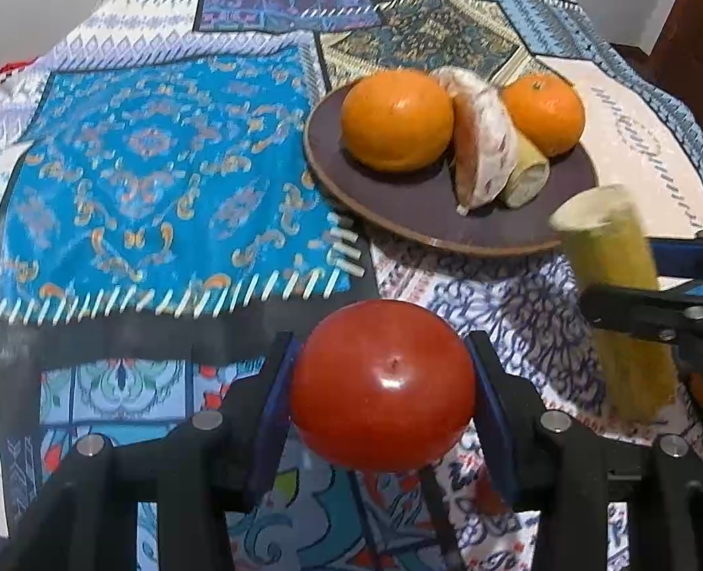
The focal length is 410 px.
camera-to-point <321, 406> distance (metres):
0.095
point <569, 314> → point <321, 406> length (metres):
0.167
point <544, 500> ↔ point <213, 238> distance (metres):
0.197
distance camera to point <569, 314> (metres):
0.204
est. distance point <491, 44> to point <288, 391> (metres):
0.420
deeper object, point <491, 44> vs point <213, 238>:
point <491, 44>
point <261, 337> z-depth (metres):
0.191
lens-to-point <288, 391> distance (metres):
0.102
